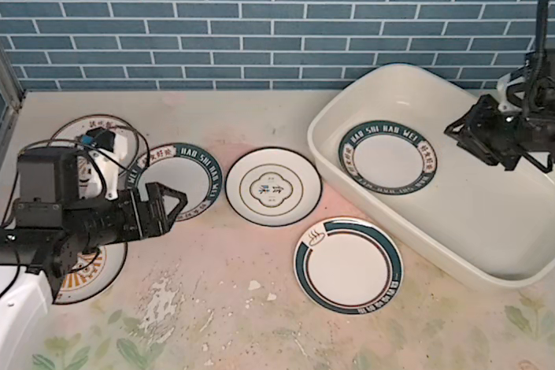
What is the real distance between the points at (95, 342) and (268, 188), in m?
0.391
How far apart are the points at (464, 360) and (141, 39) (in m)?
0.825
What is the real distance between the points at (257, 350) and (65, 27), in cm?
71.2
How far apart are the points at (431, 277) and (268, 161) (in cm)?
36.2
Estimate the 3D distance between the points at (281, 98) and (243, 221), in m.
0.318
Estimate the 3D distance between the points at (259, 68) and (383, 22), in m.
0.271
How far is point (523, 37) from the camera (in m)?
1.170
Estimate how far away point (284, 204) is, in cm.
105.2
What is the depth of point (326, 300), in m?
0.929
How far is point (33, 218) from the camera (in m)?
0.616
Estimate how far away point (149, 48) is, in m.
1.188
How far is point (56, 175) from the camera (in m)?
0.625
